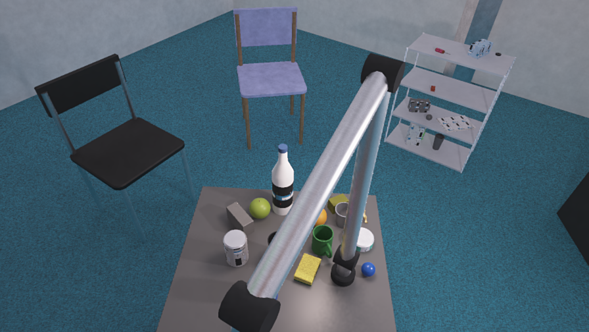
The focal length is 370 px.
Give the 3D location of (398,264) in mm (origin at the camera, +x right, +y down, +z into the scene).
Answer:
(561, 533, 2010)

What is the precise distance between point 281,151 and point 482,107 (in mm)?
1628

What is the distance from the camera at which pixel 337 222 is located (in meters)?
1.337

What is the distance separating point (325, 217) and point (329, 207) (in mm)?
90

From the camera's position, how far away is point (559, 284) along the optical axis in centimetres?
194.4

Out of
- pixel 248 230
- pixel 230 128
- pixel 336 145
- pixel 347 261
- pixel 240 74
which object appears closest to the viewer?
pixel 336 145

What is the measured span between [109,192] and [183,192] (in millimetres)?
460

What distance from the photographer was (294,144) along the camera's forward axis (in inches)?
107.76

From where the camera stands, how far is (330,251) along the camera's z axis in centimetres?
119.7

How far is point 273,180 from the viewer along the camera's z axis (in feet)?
4.202

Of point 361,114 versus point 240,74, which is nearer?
point 361,114

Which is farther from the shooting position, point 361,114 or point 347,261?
point 347,261

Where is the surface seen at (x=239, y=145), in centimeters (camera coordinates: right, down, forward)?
(-40.1, -14.7, 271.0)

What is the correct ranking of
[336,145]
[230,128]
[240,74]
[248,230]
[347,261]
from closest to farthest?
[336,145] < [347,261] < [248,230] < [240,74] < [230,128]

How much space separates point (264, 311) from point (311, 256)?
2.478ft

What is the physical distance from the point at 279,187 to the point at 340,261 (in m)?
0.333

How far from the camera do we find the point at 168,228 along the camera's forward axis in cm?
214.9

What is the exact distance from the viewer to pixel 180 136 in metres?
2.777

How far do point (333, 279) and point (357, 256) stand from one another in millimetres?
133

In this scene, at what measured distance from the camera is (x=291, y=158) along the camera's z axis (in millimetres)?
2624

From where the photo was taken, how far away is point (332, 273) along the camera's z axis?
3.851 ft

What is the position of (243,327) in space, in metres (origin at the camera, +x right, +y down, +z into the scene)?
(-0.067, 0.211, 0.486)
